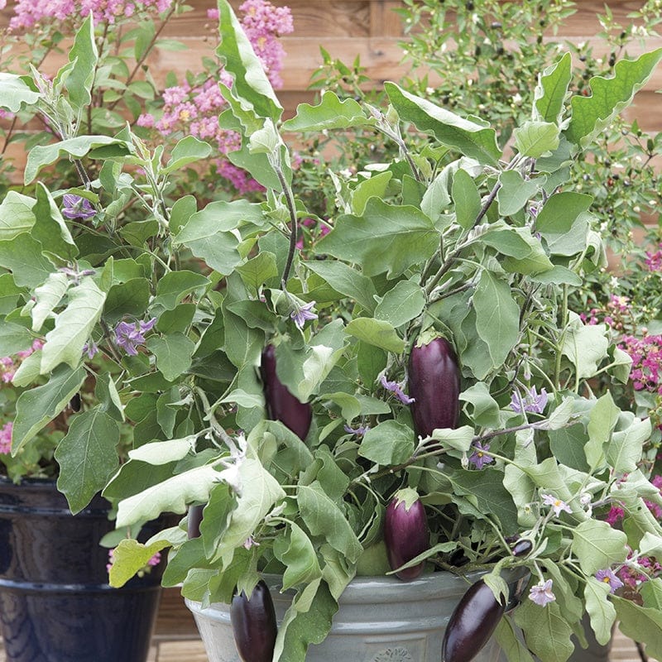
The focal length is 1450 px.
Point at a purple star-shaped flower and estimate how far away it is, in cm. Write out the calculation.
Location: (132, 335)
Edges: (117, 346), (155, 318)
Apparent size = √((155 − 117)² + (346 − 318)²) = 47 px
Actual size ≈ 5.2 cm
Depth = focal length × actual size / apparent size = 1450 × 5.2 / 47 = 160.4 cm
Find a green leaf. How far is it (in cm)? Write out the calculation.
Location: (382, 238)
Edges: (318, 242), (438, 236)
Apparent size = √((438 − 318)² + (242 − 236)²) = 120 px
Actual size ≈ 13.0 cm
Depth = focal length × actual size / apparent size = 1450 × 13.0 / 120 = 157.1 cm
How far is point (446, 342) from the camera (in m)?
1.584
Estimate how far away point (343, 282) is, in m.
1.624
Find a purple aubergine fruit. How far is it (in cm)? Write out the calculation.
Location: (434, 386)
Edges: (431, 434), (434, 338)
Apparent size = √((434 − 431)² + (434 − 338)²) = 96 px
Actual size ≈ 10.4 cm
Depth = focal length × actual size / apparent size = 1450 × 10.4 / 96 = 157.1 cm
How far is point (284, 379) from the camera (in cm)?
155.5
